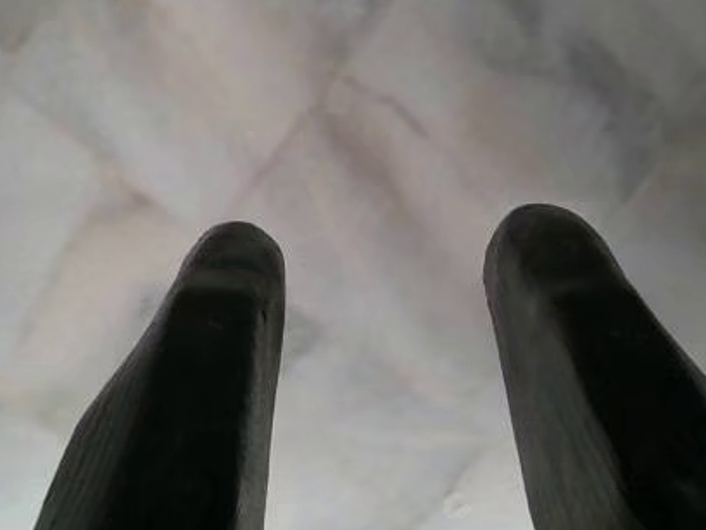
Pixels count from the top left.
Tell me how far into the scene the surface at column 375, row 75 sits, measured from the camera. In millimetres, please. 655 millimetres
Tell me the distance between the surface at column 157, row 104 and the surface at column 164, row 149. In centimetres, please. 4.5 centimetres
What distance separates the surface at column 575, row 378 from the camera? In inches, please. 2.8 inches
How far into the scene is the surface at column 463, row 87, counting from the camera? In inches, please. 25.5 inches
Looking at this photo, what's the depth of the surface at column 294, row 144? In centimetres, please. 66.6 centimetres
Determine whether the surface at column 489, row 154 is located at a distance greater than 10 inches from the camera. Yep
